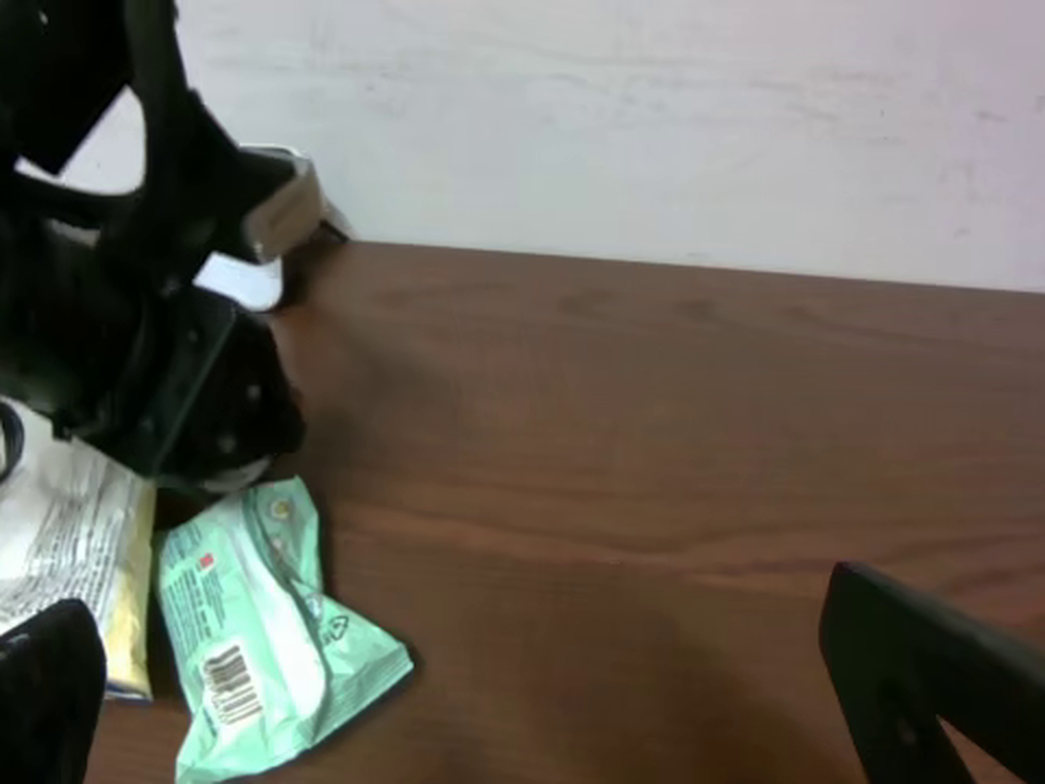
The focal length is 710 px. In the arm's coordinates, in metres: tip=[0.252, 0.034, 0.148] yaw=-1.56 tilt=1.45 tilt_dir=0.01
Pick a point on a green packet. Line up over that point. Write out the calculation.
Green packet: pixel (264, 632)
Where the gripper would land: below the picture
Offset right in the picture ≈ -0.058 m
Offset up in the picture ≈ 0.099 m
Picture right, in the arm's axes = (cos(yaw), sin(yaw)) = (cos(-1.56), sin(-1.56)) = (0.011, -1.000)
Picture up, in the arm's axes = (-sin(yaw), cos(yaw)) = (1.000, 0.011)
Move = offset right × picture right + offset up × picture up = -0.058 × (0.011, -1.000) + 0.099 × (1.000, 0.011) = (0.098, 0.059) m
New position = tip + move = (0.252, 0.034) + (0.098, 0.059) = (0.350, 0.093) m
Length of the move = √(0.098² + 0.059²) = 0.114 m
Lined up before the move (within 0.02 m)? 0.114 ≥ 0.02, so no
